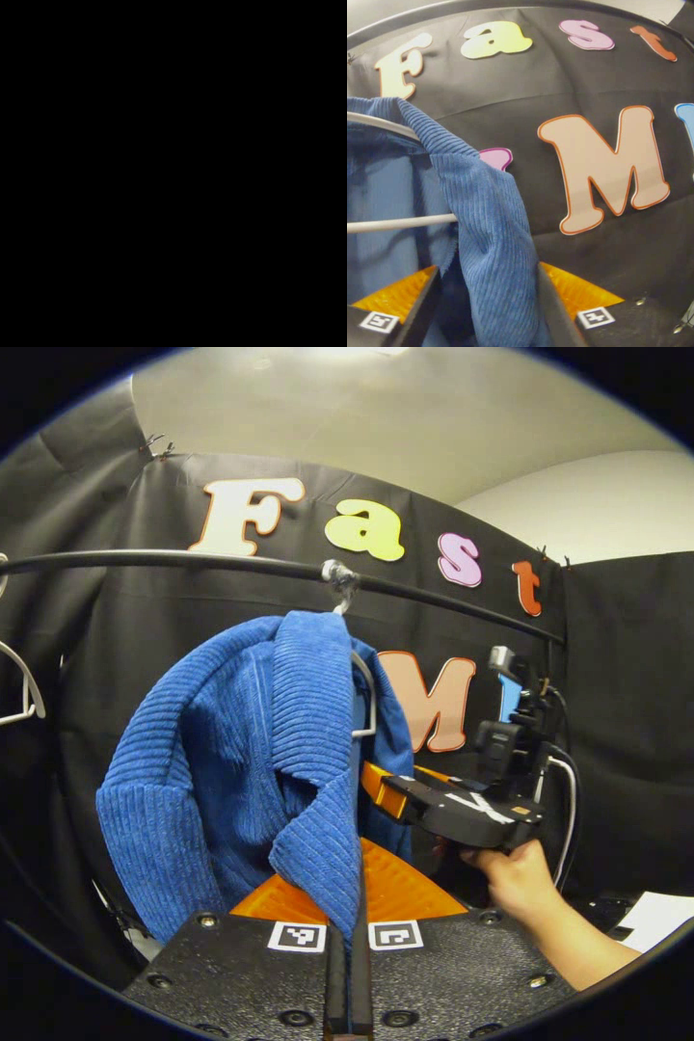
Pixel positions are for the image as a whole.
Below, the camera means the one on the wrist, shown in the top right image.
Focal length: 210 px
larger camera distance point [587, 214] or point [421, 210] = Point [587, 214].
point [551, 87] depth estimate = 50.5 centimeters.
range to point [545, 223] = 47.0 centimeters.
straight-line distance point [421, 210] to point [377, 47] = 99.3 centimeters.
